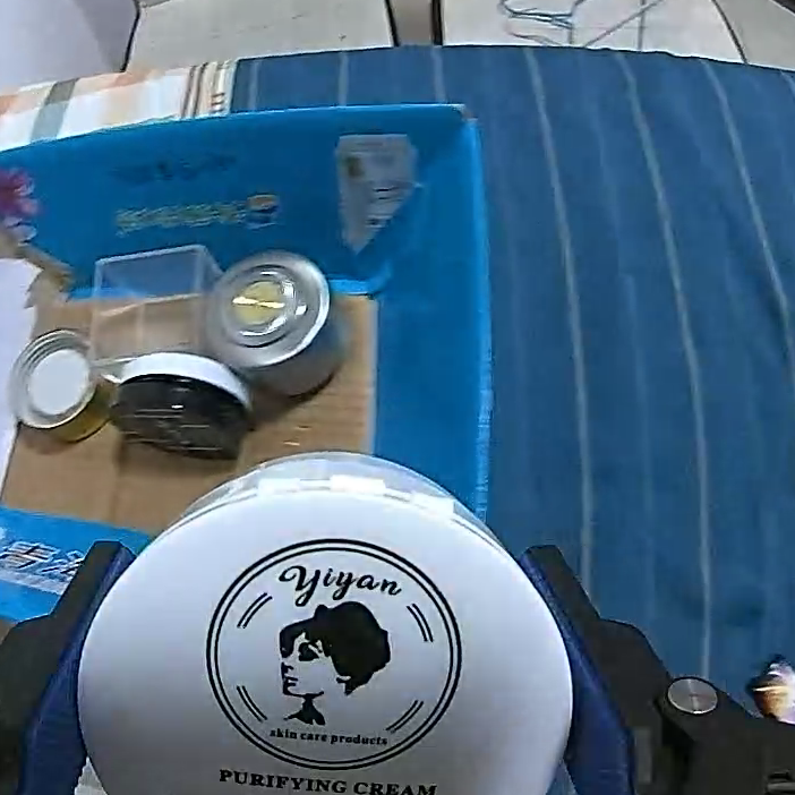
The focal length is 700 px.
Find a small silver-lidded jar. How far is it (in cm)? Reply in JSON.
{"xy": [268, 317], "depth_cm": 35.4}
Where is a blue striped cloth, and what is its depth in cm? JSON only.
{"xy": [784, 409], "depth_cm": 33.1}
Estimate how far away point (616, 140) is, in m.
0.408
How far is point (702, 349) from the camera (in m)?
0.354
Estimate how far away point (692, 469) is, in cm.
33.4
